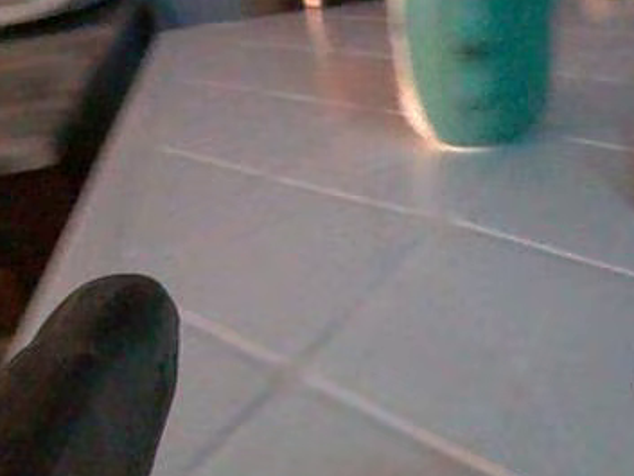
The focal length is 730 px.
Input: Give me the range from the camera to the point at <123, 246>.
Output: Somewhere near 32.6 cm.
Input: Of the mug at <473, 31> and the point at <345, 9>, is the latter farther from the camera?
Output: yes
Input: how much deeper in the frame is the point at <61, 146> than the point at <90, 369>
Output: 41.7 cm.
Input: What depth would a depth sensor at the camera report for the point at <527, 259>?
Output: I'd estimate 26.9 cm.
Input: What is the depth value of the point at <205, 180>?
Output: Close to 38.3 cm.
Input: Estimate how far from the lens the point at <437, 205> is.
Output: Close to 31.9 cm.
